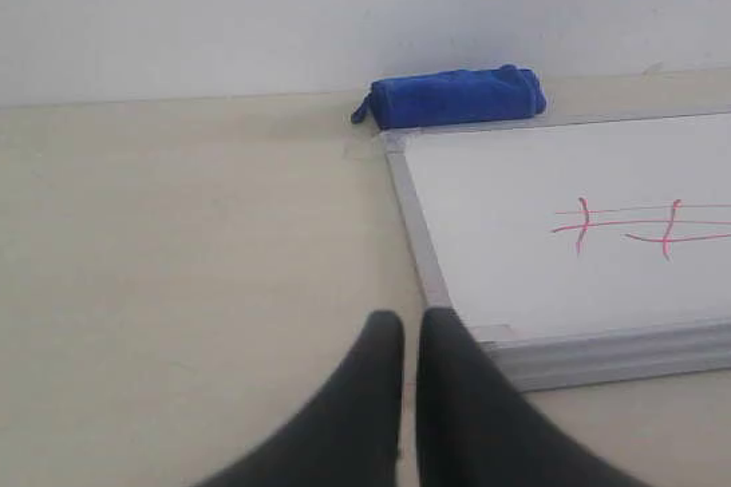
[request] To center the gripper on the whiteboard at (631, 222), go left or right?
[reply] right
[request] Along the approach vector, what's the offset from the TCP to the whiteboard in mm?
[reply] 339 mm
